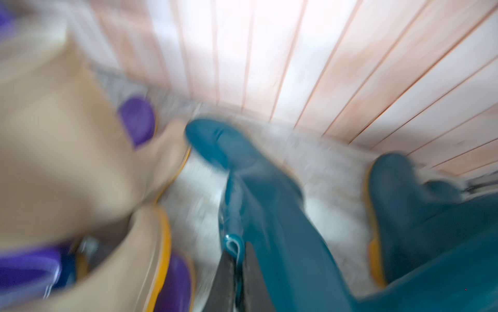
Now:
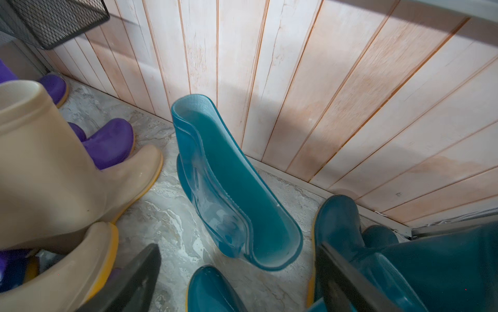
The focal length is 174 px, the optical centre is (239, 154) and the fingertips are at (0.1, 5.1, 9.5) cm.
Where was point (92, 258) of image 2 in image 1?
[149, 243]
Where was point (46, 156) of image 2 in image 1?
[83, 124]
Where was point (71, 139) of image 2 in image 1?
[106, 102]
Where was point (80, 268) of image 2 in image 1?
[140, 254]
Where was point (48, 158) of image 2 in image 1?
[85, 128]
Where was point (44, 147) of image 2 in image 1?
[79, 112]
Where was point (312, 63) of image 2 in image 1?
out of view
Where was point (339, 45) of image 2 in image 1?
out of view
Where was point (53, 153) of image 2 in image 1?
[89, 121]
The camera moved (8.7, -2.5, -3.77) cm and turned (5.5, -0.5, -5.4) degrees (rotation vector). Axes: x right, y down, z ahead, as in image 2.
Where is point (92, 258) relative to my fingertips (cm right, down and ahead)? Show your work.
Match in image 1: (149, 243)
Lens distortion: small
Corrected for the turn = (149, 243) rotated by (-5.5, 0.5, 5.4) degrees = (137, 255)
Parallax in x = 137 − 92 = 45 px
Pixels from centre = 137 − 239 = -102 px
Depth = (focal length × move right − pixels from centre × move ahead) / parallax = (174 × 8.7 − (-102) × (-3.77)) / 45 = (1513.8 − 384.54) / 45 = 1129.26 / 45 = 25.1 cm
Right of the camera ≈ -21.2 cm
Down from the camera ≈ 14.0 cm
Offset = (right, down, depth) − fingertips = (-21.2, 14.0, 25.1) − (0.1, 5.1, 9.5) = (-21.3, 8.9, 15.6) cm
Between the fingers? no
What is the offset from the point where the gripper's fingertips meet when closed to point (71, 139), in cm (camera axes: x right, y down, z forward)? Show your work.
Match in image 1: (106, 102)
Lens distortion: small
Corrected for the turn = (106, 102) rotated by (-5.5, 0.5, 5.4) degrees = (116, 108)
Parallax in x = 116 − 71 = 45 px
Pixels from centre = 116 − 239 = -123 px
Depth = (focal length × move right − pixels from centre × move ahead) / parallax = (174 × 8.7 − (-123) × (-3.77)) / 45 = (1513.8 − 463.71) / 45 = 1050.09 / 45 = 23.3 cm
Right of the camera ≈ -22.4 cm
Down from the camera ≈ -1.8 cm
Offset = (right, down, depth) − fingertips = (-22.4, -1.8, 23.3) − (0.1, 5.1, 9.5) = (-22.5, -6.9, 13.8) cm
Between the fingers? no
